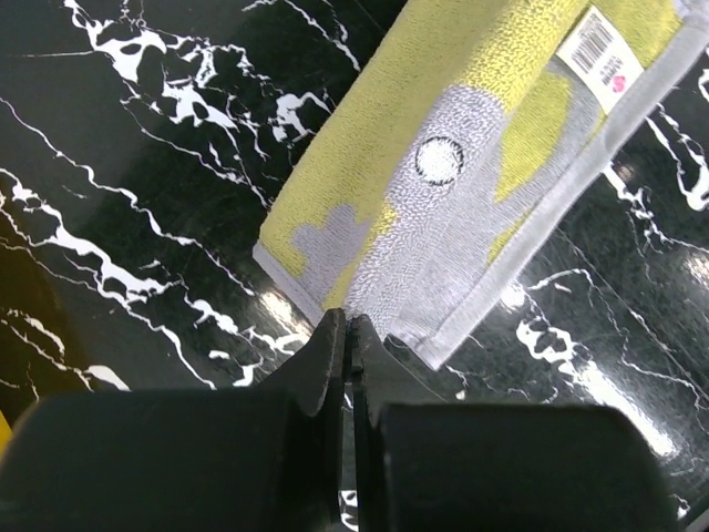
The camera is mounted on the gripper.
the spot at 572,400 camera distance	28.0 centimetres.
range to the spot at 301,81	22.4 centimetres.
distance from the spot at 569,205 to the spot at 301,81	16.6 centimetres.
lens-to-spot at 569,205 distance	24.8 centimetres.
